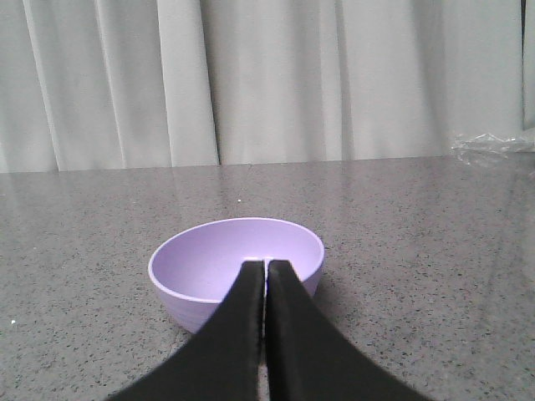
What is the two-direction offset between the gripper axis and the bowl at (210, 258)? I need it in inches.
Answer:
You'd move 1.8 in left and 4.6 in down.
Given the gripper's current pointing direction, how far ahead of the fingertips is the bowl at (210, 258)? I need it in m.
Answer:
Still 0.216 m.
